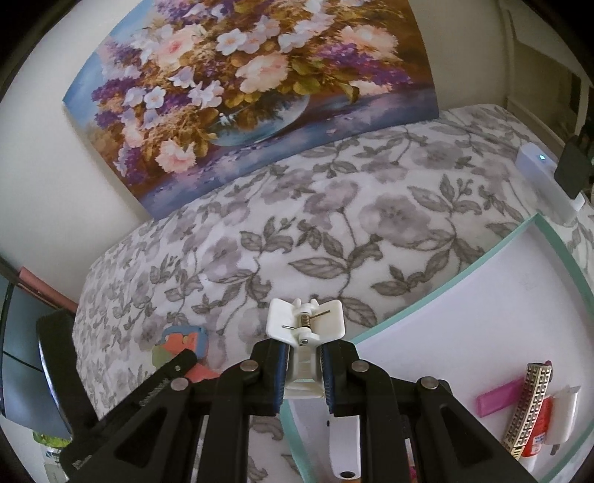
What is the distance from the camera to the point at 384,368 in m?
0.157

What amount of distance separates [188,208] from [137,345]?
0.264 m

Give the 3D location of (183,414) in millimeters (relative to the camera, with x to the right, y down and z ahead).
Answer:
(-35, 45, 50)

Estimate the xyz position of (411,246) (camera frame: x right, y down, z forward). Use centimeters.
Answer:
(10.4, -1.5, 19.8)

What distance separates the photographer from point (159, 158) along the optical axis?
320mm

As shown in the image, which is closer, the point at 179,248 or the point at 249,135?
the point at 249,135

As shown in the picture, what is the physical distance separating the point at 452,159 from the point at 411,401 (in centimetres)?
28.8

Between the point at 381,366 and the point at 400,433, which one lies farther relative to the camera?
the point at 381,366

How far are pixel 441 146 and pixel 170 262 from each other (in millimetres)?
445

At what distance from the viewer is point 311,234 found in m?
0.248

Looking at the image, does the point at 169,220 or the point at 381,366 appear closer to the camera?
the point at 381,366

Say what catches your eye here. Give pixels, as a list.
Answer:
- red tube (537, 431)

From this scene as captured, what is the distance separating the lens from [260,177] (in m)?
0.339

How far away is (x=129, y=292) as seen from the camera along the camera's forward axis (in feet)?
1.165

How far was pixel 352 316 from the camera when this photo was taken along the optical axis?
0.190 metres

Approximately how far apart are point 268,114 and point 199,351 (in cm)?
32.6

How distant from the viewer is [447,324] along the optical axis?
151 mm

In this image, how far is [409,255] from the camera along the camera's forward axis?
0.195m
